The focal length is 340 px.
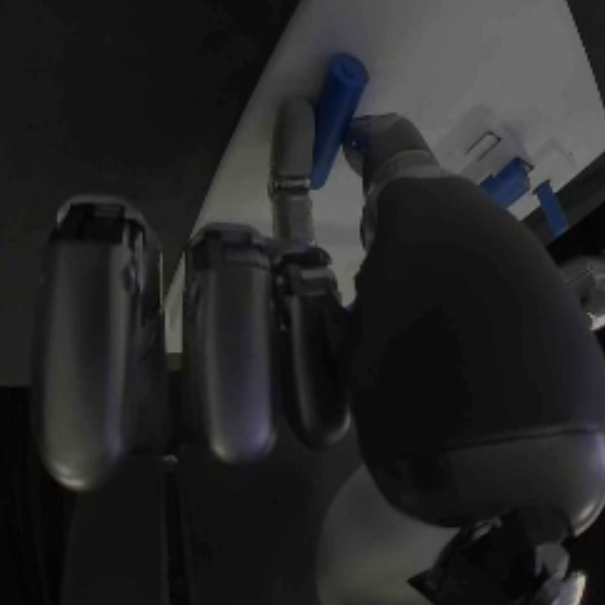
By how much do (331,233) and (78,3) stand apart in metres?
0.170

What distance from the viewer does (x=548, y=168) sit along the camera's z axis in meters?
0.238

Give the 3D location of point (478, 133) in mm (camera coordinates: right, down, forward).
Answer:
(100, -74, 163)

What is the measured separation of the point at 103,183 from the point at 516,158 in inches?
8.74

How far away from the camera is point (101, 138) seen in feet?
0.364

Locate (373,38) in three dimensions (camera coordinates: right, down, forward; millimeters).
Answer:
(24, -75, 102)

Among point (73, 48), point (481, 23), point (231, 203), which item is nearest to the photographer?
point (73, 48)

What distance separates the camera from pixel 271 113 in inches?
4.77

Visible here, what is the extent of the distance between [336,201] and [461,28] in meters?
0.101

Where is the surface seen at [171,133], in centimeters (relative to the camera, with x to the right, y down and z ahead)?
(-5.2, -5.0, 11.9)

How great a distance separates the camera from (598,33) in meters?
0.117

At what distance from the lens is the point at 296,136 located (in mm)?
119

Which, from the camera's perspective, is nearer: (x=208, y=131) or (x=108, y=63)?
(x=108, y=63)

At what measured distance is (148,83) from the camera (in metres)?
0.098

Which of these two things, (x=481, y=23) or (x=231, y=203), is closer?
(x=481, y=23)

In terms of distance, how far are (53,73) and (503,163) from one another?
0.225m

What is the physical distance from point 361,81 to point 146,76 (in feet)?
0.244

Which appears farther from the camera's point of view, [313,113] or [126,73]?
[313,113]

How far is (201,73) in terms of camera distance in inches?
3.98

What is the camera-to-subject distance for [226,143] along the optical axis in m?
0.132

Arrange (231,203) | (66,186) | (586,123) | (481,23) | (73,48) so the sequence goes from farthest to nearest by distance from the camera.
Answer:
1. (586,123)
2. (231,203)
3. (66,186)
4. (481,23)
5. (73,48)

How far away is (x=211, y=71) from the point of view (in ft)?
0.332
